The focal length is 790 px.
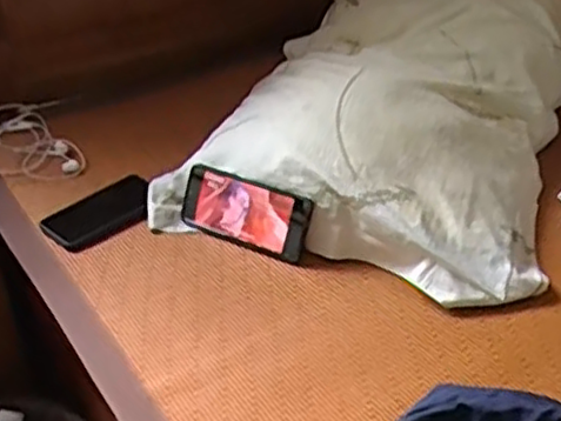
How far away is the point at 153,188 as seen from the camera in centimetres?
100.7

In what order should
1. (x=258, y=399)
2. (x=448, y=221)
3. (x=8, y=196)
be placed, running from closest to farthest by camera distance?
(x=258, y=399)
(x=448, y=221)
(x=8, y=196)

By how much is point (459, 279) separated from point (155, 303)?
1.092ft

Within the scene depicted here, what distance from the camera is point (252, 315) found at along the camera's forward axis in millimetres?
864

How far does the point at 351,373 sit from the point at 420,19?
611 mm

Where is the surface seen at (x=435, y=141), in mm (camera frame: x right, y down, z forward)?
(189, -84, 974)

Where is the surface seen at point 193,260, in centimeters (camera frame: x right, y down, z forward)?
(-10.4, 5.9, 94.1)

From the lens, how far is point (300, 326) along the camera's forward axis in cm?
84.9

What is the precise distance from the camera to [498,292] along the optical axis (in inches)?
34.00

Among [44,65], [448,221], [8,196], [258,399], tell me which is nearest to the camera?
[258,399]

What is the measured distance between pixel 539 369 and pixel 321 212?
0.286 metres

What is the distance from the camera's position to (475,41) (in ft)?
3.657

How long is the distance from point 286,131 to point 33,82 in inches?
15.78

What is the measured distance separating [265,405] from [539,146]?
550 mm

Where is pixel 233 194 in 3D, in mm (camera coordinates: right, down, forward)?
(-57, -19, 954)

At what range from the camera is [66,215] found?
1.001 metres

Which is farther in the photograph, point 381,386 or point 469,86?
point 469,86

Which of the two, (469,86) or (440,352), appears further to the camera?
(469,86)

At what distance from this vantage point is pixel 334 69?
1.051 metres

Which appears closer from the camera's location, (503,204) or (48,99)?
(503,204)

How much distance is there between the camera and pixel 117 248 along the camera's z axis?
3.112 feet

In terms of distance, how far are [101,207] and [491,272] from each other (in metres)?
0.484

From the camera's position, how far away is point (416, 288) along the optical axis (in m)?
0.889
